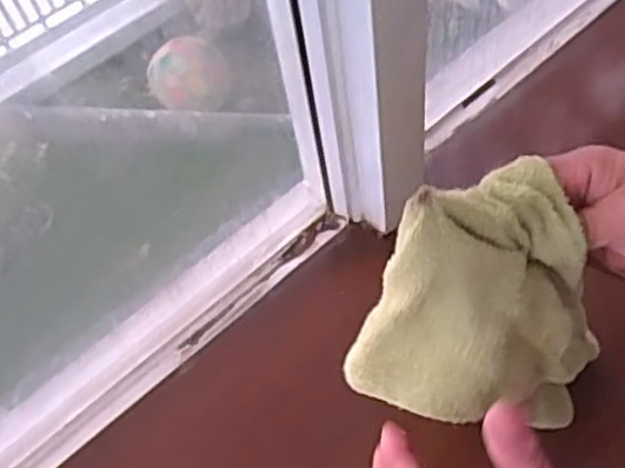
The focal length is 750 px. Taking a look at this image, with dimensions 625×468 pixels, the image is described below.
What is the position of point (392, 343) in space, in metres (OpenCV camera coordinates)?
(0.040, 0.054, 0.363)

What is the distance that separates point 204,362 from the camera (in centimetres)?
53.4

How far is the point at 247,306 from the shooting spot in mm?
571

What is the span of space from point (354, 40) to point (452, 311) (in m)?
0.202

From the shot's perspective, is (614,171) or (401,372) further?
(401,372)

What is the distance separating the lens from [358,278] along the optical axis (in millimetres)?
567

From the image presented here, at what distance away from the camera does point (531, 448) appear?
0.310m

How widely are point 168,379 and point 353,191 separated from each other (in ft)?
0.629

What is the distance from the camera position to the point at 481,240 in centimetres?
32.0

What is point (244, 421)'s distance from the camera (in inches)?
20.15

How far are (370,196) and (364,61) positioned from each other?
4.84 inches

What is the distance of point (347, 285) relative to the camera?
565 mm

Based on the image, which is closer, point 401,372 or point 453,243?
point 453,243

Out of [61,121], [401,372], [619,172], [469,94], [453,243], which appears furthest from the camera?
[61,121]

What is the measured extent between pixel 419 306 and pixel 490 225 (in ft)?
0.157

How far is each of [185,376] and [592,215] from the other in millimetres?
310

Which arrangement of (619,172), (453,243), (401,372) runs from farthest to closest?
(401,372) > (619,172) > (453,243)

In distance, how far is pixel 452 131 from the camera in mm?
638

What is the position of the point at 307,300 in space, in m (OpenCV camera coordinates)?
(-0.003, 0.050, 0.558)

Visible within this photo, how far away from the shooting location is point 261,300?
0.565 m

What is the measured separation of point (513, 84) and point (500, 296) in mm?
377

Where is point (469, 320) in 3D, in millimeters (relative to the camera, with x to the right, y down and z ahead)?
(72, 39, 334)

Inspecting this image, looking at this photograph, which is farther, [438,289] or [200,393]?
[200,393]
